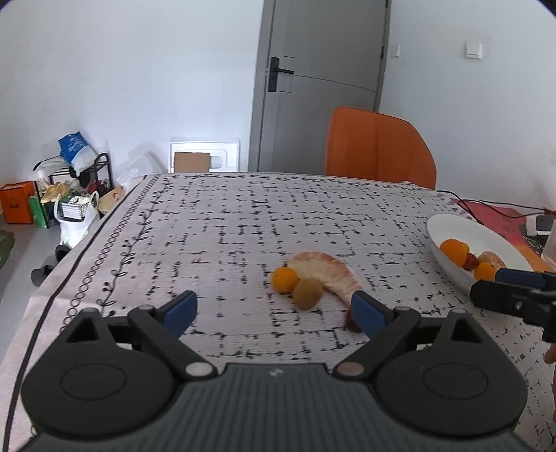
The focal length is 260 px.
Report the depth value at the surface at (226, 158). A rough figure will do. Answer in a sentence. I'd say 164 centimeters.
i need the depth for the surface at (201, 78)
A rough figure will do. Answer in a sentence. The surface at (201, 78) sits about 136 centimeters away.
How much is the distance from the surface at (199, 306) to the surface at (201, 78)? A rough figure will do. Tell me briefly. Roughly 159 centimeters in a straight line.
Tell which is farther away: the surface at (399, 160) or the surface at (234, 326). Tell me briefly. The surface at (399, 160).
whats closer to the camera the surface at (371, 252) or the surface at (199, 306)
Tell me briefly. The surface at (199, 306), I think.
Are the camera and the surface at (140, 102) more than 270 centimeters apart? Nope.
